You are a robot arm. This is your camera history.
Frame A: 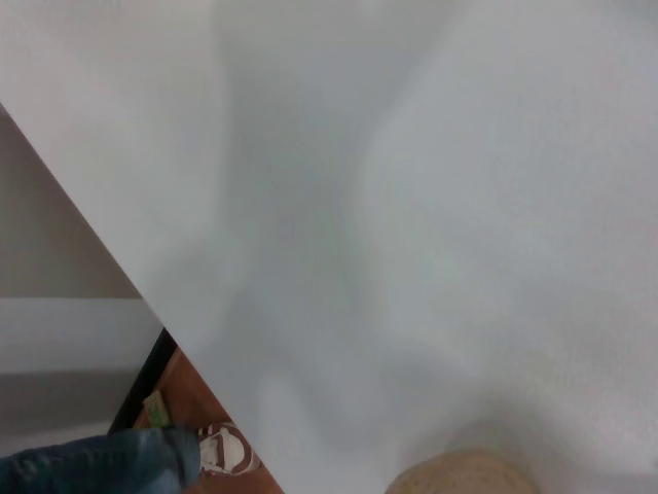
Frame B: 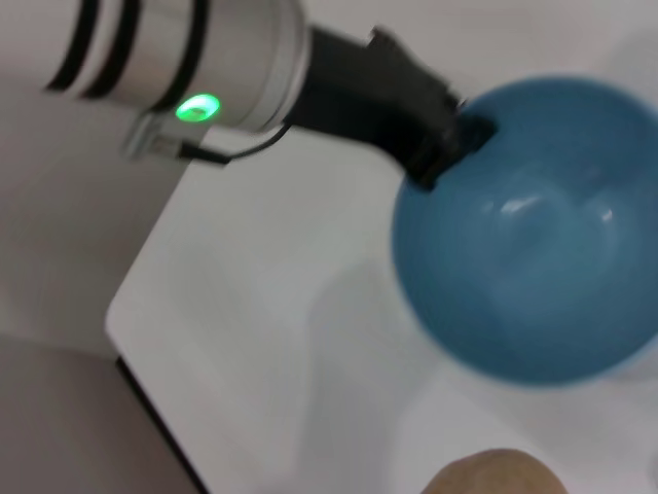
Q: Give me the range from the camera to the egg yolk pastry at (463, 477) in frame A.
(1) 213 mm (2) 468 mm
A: (1) 213 mm
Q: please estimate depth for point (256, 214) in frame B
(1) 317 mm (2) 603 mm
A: (2) 603 mm
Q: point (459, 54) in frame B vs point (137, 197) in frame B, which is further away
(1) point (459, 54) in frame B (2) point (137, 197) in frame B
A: (2) point (137, 197) in frame B
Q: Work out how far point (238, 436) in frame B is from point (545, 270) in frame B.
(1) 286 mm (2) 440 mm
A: (1) 286 mm
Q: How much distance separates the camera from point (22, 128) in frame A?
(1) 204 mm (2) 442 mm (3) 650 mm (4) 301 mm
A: (2) 442 mm
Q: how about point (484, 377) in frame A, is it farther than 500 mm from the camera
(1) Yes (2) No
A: (2) No
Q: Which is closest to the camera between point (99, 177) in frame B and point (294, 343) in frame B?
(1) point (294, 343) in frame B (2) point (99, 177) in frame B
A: (1) point (294, 343) in frame B
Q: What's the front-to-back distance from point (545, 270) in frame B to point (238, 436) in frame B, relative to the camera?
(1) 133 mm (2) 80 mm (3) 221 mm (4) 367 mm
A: (1) 133 mm
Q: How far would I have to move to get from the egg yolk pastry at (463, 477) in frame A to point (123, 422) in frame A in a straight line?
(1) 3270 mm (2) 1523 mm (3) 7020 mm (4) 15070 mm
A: (2) 1523 mm
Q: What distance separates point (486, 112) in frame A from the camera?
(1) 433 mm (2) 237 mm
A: (2) 237 mm
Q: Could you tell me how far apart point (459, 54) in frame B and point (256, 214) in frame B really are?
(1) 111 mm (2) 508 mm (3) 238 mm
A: (3) 238 mm
